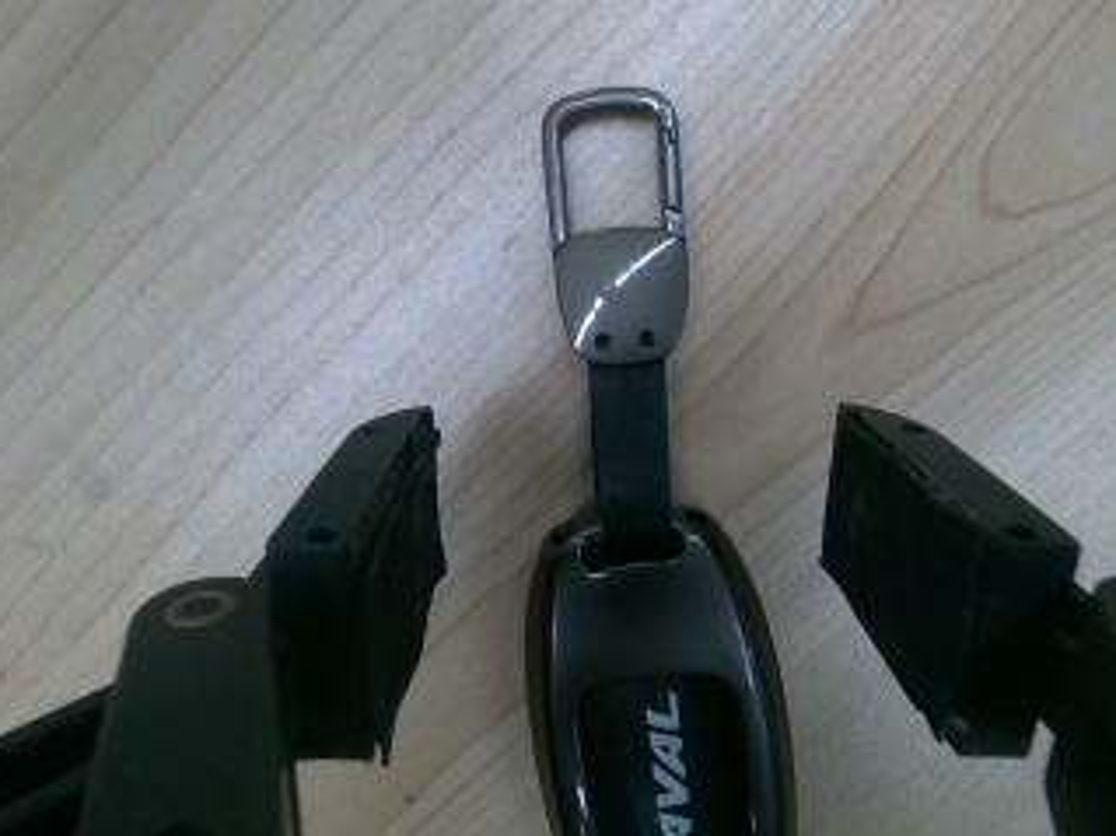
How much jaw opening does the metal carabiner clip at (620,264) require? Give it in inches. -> 0.8 inches.
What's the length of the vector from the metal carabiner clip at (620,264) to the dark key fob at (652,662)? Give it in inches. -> 2.4 inches.
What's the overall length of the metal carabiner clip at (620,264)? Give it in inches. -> 1.7 inches.
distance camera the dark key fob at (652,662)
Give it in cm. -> 11.5 centimeters.
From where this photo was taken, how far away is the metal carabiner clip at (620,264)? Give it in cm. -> 11.7 centimeters.
